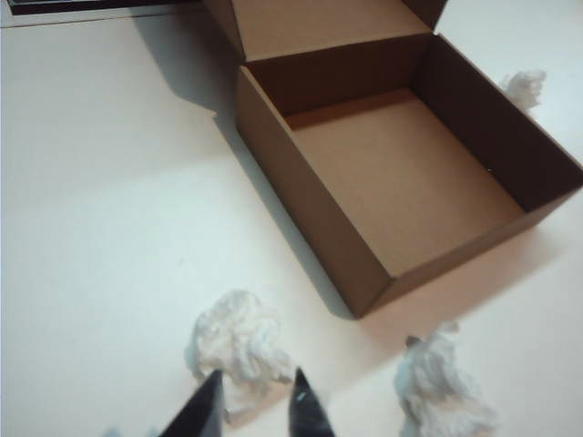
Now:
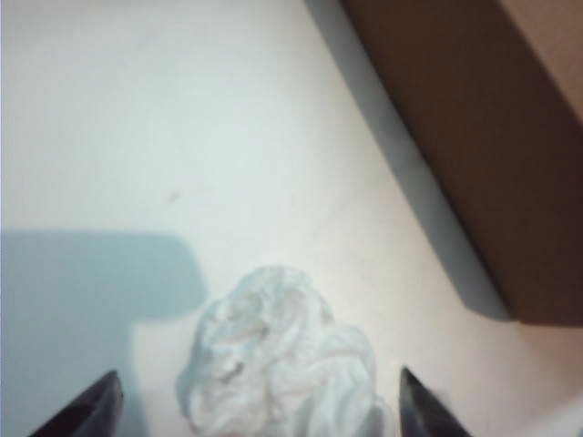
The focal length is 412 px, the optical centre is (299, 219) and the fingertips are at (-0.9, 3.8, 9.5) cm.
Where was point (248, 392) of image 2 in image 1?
[222, 339]
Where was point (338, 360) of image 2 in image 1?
[263, 320]
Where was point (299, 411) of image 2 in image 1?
[246, 342]
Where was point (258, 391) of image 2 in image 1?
[228, 337]
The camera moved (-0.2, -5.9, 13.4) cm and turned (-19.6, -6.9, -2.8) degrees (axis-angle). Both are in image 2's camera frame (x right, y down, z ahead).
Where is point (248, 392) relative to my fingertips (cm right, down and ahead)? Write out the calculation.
In image 1: (222, 339)
Lens distortion: small
With the camera's turn undone = (222, 339) rotated by (19.6, 6.9, 2.8) degrees = (273, 192)
Shift in y = 192 − 392 = -200 px
Pixels from centre = 192 − 219 = -27 px
Depth = (focal length × move down − pixels from centre × move ahead) ÷ shift = (412 × (-5.9) − (-27) × 13.4) ÷ (-200) = (-2430.8 − (-361.8)) ÷ (-200) = -2069 ÷ (-200) = 10.3 cm
Right of the camera = (x − centre x) × depth ÷ focal length = (248 − 299) × 10.3 ÷ 412 = -1.3 cm
Down from the camera = (y − centre y) × depth ÷ focal length = (392 − 219) × 10.3 ÷ 412 = 4.3 cm
Offset = (right, down, depth) − fingertips = (-1.3, 4.3, 10.3) − (-0.9, 3.8, 9.5) = (-0.4, 0.5, 0.8) cm
Between the fingers? yes
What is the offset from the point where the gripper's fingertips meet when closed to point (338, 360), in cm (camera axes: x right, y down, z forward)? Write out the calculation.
In image 1: (263, 320)
Lens distortion: small
With the camera's turn undone = (263, 320) rotated by (19.6, 6.9, 2.8) degrees = (312, 176)
Shift in y = 176 − 360 = -184 px
Pixels from centre = 176 − 219 = -43 px
Depth = (focal length × move down − pixels from centre × move ahead) ÷ shift = (412 × (-5.9) − (-43) × 13.4) ÷ (-184) = (-2430.8 − (-576.2)) ÷ (-184) = -1854.6 ÷ (-184) = 10.1 cm
Right of the camera = (x − centre x) × depth ÷ focal length = (338 − 299) × 10.1 ÷ 412 = 1.0 cm
Down from the camera = (y − centre y) × depth ÷ focal length = (360 − 219) × 10.1 ÷ 412 = 3.5 cm
Offset = (right, down, depth) − fingertips = (1.0, 3.5, 10.1) − (-0.9, 3.8, 9.5) = (1.9, -0.3, 0.6) cm
Between the fingers? maybe
